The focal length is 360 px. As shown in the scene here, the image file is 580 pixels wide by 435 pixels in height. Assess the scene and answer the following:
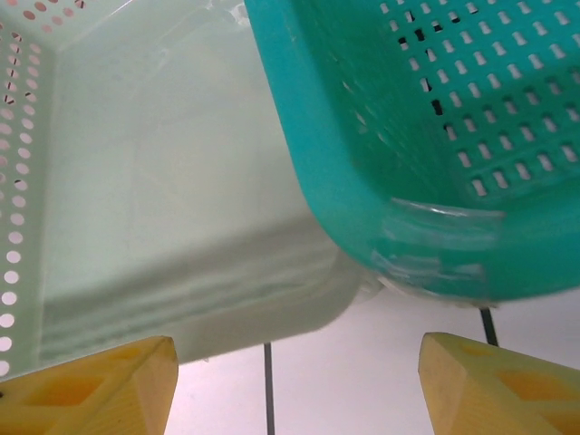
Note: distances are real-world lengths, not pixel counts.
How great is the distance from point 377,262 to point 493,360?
0.114 ft

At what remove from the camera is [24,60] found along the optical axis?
32.6 cm

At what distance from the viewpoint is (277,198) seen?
0.647ft

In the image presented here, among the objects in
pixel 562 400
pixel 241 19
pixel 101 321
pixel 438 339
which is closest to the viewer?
pixel 562 400

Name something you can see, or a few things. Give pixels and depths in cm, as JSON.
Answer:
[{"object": "pale green basket", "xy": [163, 199], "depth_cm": 23.4}]

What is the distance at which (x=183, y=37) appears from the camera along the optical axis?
0.274m

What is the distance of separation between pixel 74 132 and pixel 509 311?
0.332m

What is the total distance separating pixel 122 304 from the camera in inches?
8.79

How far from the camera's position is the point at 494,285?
2.19 inches

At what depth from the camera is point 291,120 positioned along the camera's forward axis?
8.0cm

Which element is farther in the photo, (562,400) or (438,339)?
(438,339)

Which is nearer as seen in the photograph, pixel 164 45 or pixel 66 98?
pixel 164 45

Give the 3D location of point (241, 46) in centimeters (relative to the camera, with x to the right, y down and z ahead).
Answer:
(-3.3, -11.9, 24.4)

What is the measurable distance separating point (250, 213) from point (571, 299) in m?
0.149

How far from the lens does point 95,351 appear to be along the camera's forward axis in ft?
0.727

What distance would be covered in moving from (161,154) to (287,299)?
0.458ft

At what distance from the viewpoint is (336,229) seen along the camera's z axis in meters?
0.069

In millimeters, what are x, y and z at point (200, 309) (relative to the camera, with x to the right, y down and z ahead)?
(-49, 49, 199)
